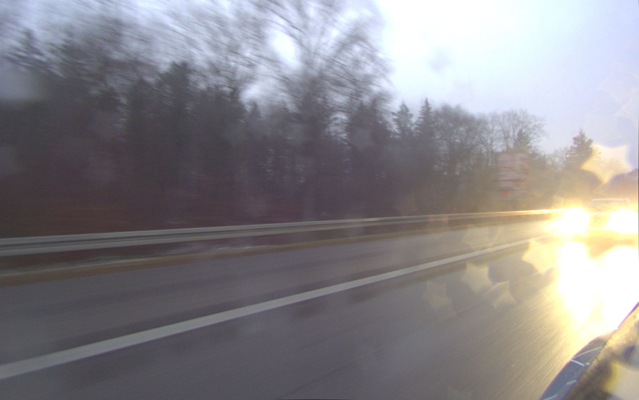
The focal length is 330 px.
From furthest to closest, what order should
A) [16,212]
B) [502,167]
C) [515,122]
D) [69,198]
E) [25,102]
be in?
1. [515,122]
2. [25,102]
3. [502,167]
4. [69,198]
5. [16,212]

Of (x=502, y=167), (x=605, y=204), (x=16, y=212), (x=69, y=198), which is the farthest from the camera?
(x=502, y=167)

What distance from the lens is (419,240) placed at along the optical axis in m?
11.9

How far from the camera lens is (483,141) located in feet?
138

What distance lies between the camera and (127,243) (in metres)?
7.22

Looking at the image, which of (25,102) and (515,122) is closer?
(25,102)

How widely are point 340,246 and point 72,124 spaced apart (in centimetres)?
2486

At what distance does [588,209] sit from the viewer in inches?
516

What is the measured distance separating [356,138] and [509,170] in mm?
18168

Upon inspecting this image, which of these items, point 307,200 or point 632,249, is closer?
point 632,249

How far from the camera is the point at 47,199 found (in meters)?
10.2

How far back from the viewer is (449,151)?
1605 inches

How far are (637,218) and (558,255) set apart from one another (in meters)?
6.10

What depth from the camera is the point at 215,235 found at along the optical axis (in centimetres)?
862

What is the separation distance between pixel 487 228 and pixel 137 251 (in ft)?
52.3

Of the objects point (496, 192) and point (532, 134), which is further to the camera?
point (532, 134)

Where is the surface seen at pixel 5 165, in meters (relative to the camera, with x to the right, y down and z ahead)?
(-8.93, -0.85, 9.52)

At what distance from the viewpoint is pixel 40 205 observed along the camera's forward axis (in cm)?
1013

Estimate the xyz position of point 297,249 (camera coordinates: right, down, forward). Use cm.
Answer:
(-52, 152, 987)

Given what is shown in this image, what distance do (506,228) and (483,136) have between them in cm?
3014

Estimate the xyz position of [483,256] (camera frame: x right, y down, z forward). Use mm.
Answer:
(4410, 1528, 8659)

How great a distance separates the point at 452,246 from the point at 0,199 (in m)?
13.5

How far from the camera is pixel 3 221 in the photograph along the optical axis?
9.19 metres
